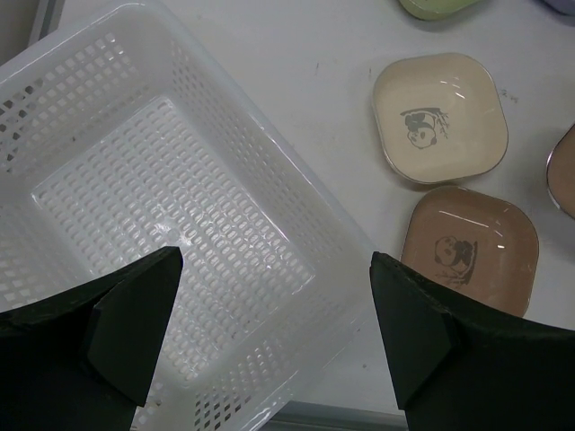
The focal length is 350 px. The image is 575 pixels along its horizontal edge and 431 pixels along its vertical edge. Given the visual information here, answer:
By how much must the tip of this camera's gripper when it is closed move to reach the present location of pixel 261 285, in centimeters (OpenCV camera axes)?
(-2.1, 5.4, 22.7)

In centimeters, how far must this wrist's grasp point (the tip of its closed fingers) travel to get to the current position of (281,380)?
16.4

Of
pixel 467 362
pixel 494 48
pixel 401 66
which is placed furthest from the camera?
pixel 494 48

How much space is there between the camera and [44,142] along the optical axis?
345 mm

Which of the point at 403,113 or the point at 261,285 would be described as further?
the point at 403,113

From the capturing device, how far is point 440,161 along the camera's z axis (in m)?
0.412

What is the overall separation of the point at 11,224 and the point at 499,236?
51.3 centimetres

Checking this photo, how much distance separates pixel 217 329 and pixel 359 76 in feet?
1.084

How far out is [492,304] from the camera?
1.280 ft

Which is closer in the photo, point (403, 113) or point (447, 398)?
point (447, 398)

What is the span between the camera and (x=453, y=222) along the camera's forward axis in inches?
15.84

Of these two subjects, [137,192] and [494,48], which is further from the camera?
[494,48]

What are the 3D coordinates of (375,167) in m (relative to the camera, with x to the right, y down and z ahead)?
(0.102, -0.059, 0.405)

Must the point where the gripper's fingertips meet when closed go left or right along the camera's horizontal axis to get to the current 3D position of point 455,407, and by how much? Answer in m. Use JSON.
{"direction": "right", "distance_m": 0.042}

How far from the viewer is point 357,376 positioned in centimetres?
37.4

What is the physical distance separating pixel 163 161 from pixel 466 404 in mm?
373

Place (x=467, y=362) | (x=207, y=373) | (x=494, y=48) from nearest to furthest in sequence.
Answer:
(x=467, y=362)
(x=207, y=373)
(x=494, y=48)

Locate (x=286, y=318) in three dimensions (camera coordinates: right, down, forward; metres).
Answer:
(-0.001, 0.102, 0.363)

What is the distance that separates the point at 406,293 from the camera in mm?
103

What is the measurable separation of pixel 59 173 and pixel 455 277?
1.475ft

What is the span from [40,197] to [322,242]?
0.995 ft

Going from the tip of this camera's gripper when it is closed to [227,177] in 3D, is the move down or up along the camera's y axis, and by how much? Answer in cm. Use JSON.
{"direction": "up", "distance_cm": 6.2}

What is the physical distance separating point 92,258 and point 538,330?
39.4 centimetres

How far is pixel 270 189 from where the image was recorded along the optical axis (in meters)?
0.344

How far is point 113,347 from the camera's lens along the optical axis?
0.095 metres

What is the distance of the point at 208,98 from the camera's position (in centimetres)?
32.8

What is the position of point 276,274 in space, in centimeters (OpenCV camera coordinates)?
(-1.2, 5.9, 37.9)
